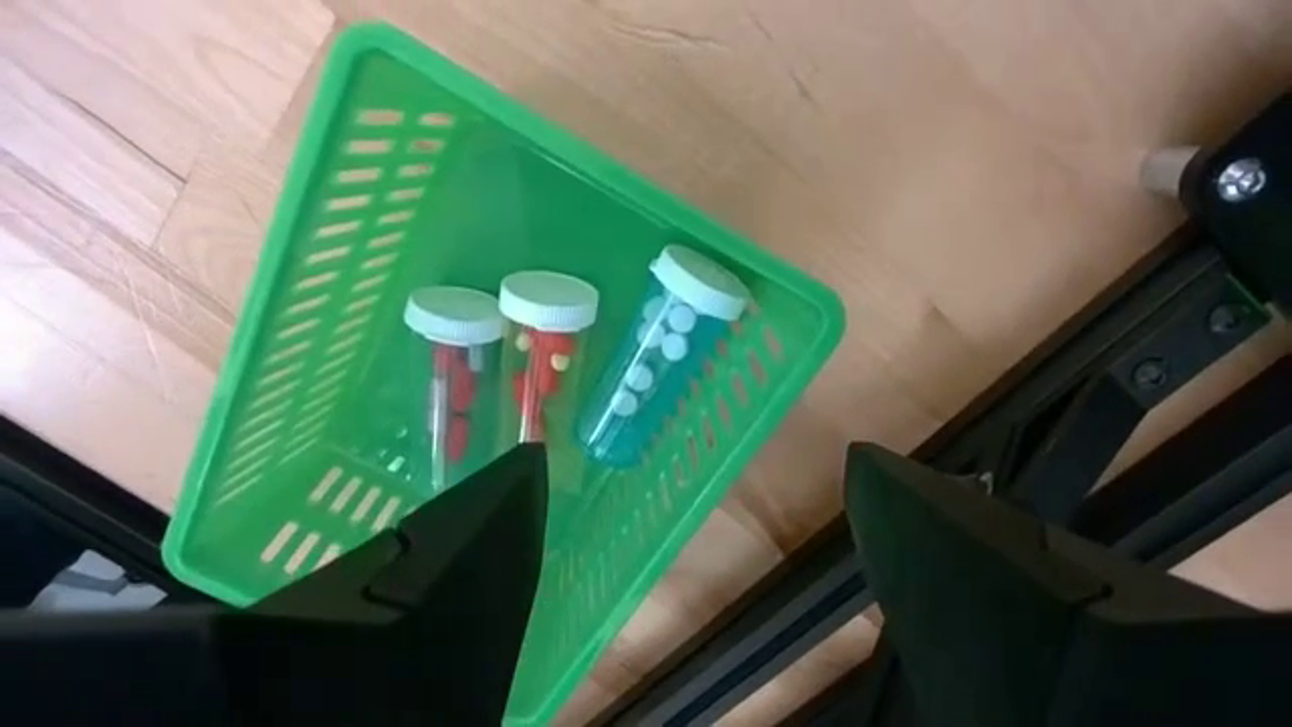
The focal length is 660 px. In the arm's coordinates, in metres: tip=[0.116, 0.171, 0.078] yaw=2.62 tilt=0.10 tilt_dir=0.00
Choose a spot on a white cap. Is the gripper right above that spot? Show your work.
White cap: pixel (693, 275)
Where the gripper would land: (708, 312)
Error right in the picture ≈ -0.004 m
Error up in the picture ≈ 0.014 m
Picture right, in the arm's axes = (cos(yaw), sin(yaw)) = (cos(2.62), sin(2.62)) = (-0.867, 0.498)
Picture up, in the arm's axes = (-sin(yaw), cos(yaw)) = (-0.498, -0.867)
Move = error right × picture right + error up × picture up = -0.004 × (-0.867, 0.498) + 0.014 × (-0.498, -0.867) = (-0.004, -0.014) m
Target = tip + move = (0.116, 0.171) + (-0.004, -0.014) = (0.112, 0.157) m
Length of the move = √((-0.004)² + (-0.014)²) = 0.015 m
Lined up (within 0.02 m)? 0.015 < 0.02, so yes
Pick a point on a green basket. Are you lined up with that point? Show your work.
Green basket: pixel (447, 192)
Where the gripper would land: (708, 312)
Error right in the picture ≈ -0.074 m
Error up in the picture ≈ 0.030 m
Picture right, in the arm's axes = (cos(yaw), sin(yaw)) = (cos(2.62), sin(2.62)) = (-0.867, 0.498)
Picture up, in the arm's axes = (-sin(yaw), cos(yaw)) = (-0.498, -0.867)
Move = error right × picture right + error up × picture up = -0.074 × (-0.867, 0.498) + 0.030 × (-0.498, -0.867) = (0.049, -0.063) m
Target = tip + move = (0.116, 0.171) + (0.049, -0.063) = (0.165, 0.108) m
Length of the move = √(0.049² + (-0.063)²) = 0.080 m
Lined up (within 0.02 m)? 0.080 ≥ 0.02, so no
